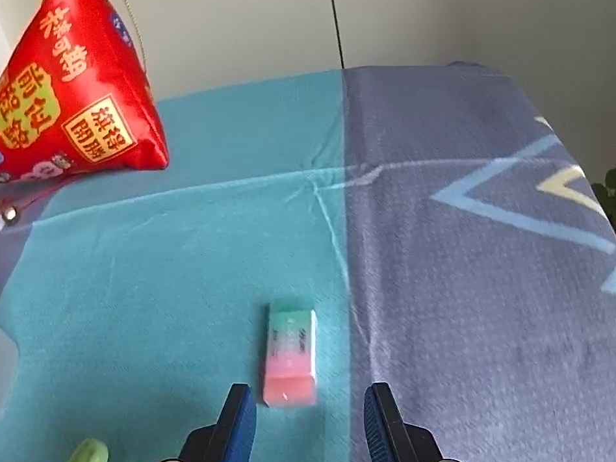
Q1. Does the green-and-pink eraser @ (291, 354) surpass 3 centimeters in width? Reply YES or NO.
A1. NO.

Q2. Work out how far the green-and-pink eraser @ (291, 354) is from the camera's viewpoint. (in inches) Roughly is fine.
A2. 6 inches.

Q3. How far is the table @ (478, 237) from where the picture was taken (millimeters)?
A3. 189 millimeters.

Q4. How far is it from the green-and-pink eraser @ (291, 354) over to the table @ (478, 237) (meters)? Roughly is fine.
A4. 0.11 meters.

